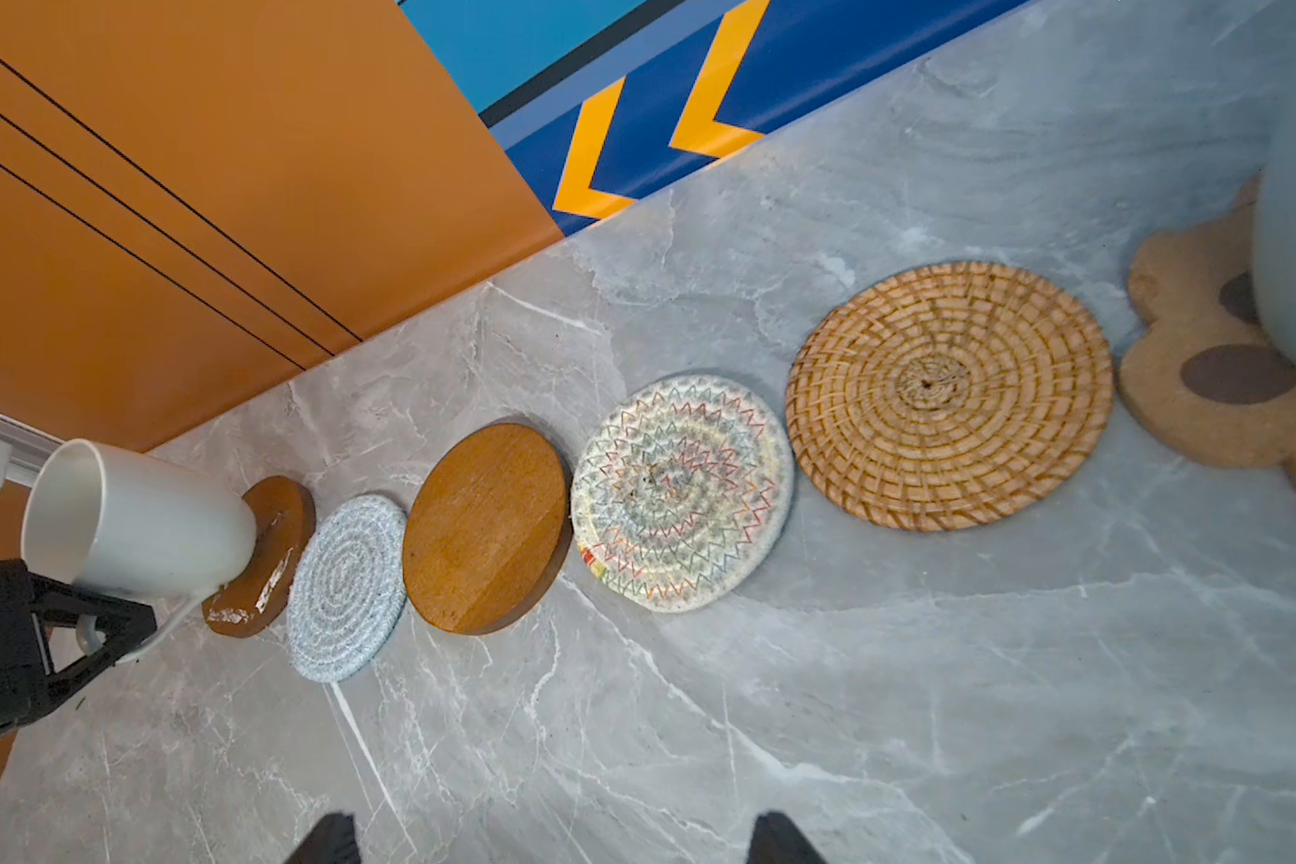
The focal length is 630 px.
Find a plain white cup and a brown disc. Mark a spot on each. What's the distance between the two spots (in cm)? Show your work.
Plain white cup: pixel (137, 529), depth ≈ 35.3 cm
Brown disc: pixel (954, 377), depth ≈ 23.8 cm
Difference across the image ≈ 39.1 cm
Depth difference = 35.3 - 23.8 = 11.5 cm
Distance = √(difference across the image² + depth difference²) = √(39.1² + 11.5²) = 40.8 cm
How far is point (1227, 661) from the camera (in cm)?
17.5
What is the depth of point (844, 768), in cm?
21.4
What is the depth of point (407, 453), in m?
0.408
